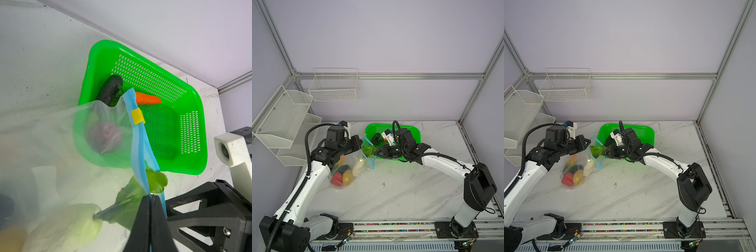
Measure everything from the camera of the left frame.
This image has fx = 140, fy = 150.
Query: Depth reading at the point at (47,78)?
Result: 35.4 cm.
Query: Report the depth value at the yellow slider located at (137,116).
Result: 13.2 cm.
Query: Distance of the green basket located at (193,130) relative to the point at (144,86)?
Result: 21.2 cm.
